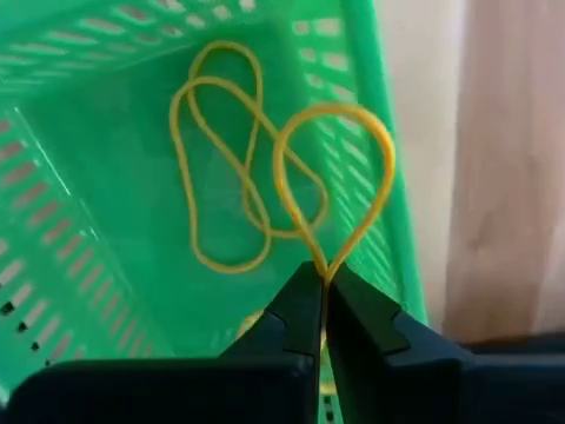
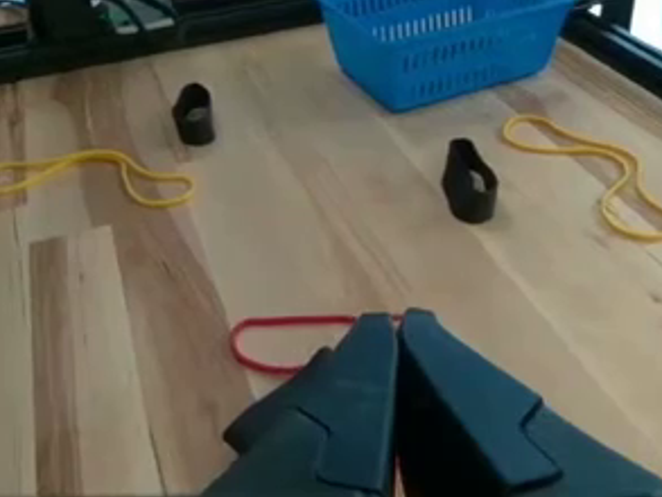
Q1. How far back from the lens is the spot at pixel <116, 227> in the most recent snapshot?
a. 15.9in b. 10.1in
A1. a

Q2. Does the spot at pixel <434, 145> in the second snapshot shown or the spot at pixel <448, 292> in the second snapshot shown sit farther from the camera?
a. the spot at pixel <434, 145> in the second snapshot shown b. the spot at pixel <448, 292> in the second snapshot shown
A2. a

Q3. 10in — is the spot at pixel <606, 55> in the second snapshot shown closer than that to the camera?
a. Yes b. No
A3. b

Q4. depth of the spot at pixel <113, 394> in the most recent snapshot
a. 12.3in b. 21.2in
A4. a

